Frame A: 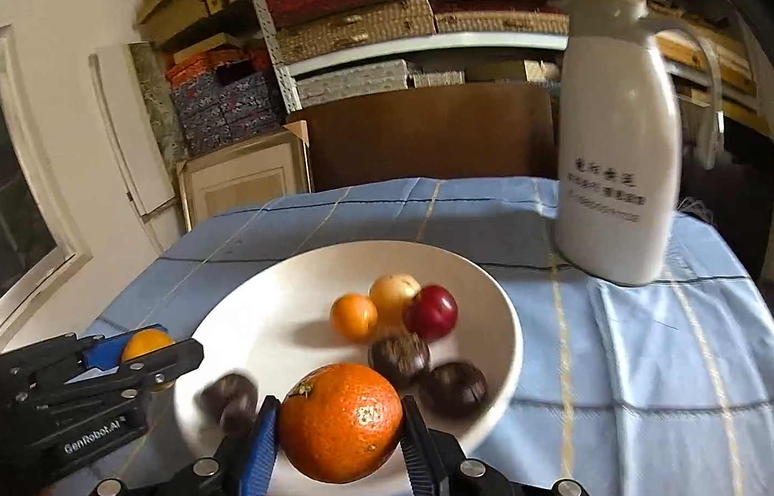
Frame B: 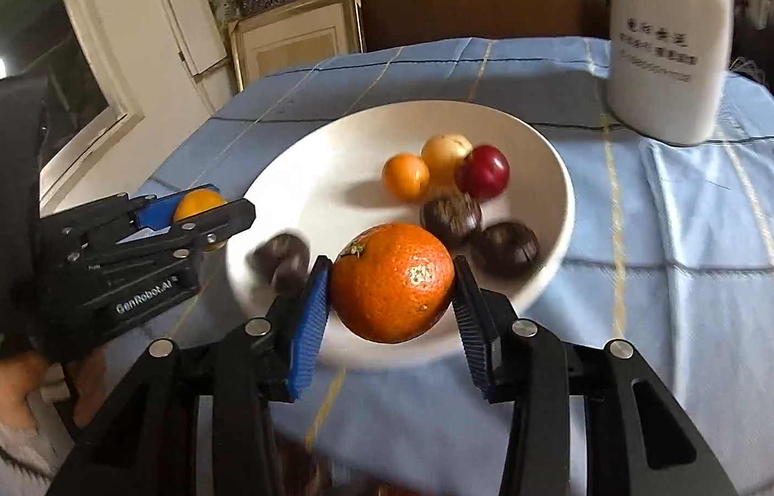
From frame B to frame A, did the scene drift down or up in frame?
Down

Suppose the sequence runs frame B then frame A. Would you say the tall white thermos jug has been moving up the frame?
No

